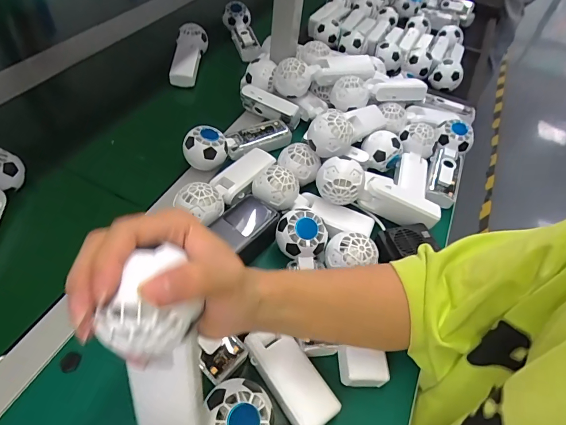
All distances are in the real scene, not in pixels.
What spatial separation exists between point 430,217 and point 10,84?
47.09 inches

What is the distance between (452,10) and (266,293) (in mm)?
1041

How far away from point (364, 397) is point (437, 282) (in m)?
0.143

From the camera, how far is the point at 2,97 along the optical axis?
3.490ft

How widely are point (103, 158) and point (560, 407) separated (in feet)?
1.911

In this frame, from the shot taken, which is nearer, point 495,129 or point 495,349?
point 495,349

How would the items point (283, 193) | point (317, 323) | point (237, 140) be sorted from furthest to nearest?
point (237, 140) → point (283, 193) → point (317, 323)

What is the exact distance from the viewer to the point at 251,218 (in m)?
0.499

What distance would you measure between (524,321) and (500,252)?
0.057m

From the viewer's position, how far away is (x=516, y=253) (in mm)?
291

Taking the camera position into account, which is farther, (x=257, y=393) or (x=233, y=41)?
(x=233, y=41)

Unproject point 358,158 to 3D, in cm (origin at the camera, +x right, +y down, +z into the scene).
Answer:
(11.4, -8.2, 54.8)

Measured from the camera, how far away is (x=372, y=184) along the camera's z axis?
483 mm

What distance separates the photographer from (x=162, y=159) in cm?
59.0

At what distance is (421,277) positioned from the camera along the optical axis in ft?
1.160

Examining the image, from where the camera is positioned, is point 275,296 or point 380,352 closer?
point 275,296

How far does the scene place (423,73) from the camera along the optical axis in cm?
74.3

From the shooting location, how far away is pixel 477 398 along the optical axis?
32.4 cm

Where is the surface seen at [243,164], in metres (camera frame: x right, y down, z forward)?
(-0.058, -0.070, 0.529)

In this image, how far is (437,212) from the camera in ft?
1.611

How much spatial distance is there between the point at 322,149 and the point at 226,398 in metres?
0.331

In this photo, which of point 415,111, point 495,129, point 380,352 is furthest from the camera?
point 495,129

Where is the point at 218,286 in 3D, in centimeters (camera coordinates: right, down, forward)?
(-3.6, 4.1, 20.1)
